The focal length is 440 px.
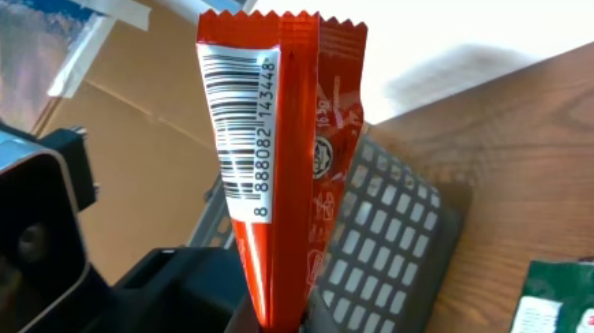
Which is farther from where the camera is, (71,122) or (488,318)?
(71,122)

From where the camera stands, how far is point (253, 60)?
0.078 meters

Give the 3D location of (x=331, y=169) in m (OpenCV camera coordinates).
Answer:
(0.006, 0.001, 0.084)

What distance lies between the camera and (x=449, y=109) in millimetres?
751

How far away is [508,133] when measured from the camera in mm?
589

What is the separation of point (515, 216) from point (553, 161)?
0.236 ft

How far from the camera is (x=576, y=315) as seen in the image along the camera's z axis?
37.8 centimetres

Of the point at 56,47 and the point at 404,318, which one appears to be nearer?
the point at 404,318

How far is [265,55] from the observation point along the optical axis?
0.254 feet

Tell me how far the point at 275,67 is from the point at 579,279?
1.390ft

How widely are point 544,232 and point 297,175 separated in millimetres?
464

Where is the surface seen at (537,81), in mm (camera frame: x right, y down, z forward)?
(311, -111, 589)

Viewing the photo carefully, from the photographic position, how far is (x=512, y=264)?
18.71 inches

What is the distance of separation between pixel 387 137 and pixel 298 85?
2.824 feet

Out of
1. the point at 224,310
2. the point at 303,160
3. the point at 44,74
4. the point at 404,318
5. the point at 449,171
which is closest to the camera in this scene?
the point at 303,160

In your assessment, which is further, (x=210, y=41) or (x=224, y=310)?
(x=224, y=310)

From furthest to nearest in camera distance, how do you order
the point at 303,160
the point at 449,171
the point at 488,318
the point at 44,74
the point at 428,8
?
1. the point at 44,74
2. the point at 449,171
3. the point at 428,8
4. the point at 488,318
5. the point at 303,160

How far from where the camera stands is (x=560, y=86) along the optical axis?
0.546 metres

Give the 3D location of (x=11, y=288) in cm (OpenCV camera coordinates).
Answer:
(-6.5, 2.8, 9.7)

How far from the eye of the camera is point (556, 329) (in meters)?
0.386

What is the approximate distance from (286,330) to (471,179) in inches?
23.03

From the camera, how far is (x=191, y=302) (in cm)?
13.6

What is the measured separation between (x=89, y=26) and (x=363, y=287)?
0.708 meters
